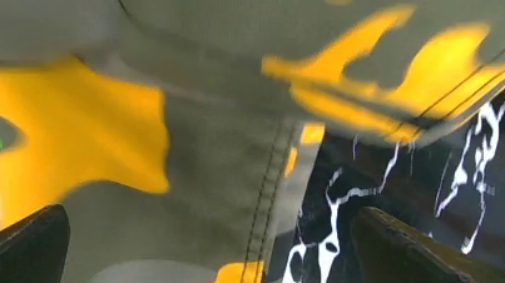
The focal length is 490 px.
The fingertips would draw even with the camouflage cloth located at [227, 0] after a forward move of 3.6 cm.
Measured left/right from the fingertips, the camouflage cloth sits 0.4 cm to the right.
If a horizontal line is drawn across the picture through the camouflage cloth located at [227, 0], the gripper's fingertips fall below it.
